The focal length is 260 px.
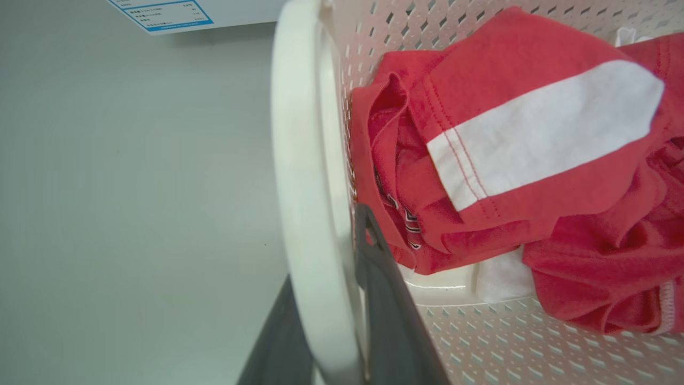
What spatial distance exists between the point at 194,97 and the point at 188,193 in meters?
0.09

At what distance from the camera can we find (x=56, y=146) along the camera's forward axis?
0.756 feet

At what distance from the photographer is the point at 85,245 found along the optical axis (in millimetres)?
228

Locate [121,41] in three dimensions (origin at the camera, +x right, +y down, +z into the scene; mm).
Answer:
(-203, -151, 226)

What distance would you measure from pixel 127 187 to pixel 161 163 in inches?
1.56

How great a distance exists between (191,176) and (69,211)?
4.97 inches

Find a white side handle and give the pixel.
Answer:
(299, 160)

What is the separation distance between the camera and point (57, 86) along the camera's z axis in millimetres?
226

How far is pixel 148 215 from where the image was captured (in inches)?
9.09

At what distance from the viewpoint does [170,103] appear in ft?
0.77

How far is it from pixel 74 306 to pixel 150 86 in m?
0.21

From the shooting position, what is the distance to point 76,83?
227 millimetres

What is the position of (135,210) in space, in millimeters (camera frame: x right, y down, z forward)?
(-190, 5, 233)

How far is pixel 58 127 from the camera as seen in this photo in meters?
0.23

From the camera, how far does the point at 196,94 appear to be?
23.3 centimetres
